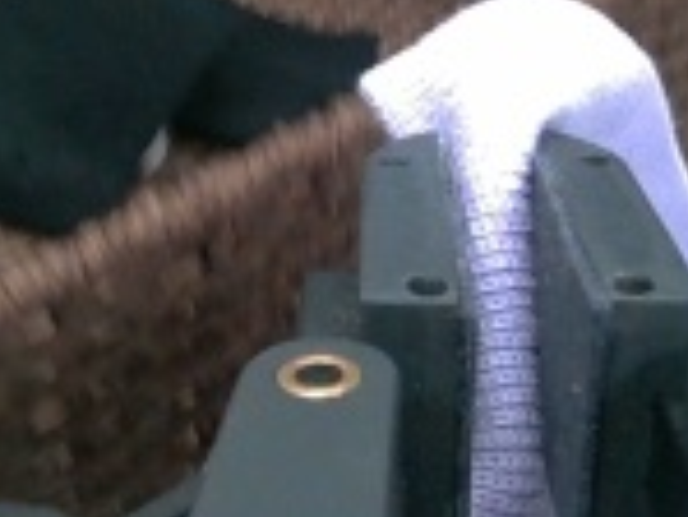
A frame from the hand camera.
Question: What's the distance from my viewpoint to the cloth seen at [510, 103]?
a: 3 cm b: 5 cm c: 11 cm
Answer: c

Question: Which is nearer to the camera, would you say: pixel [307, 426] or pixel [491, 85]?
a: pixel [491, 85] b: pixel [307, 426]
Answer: b

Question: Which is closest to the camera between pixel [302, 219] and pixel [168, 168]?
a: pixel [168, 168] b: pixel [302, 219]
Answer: b

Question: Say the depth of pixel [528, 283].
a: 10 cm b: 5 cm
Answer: a

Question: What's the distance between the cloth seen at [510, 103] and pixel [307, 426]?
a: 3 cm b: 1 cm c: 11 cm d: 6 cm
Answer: d

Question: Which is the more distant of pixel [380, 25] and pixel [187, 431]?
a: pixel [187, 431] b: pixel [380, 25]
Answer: b

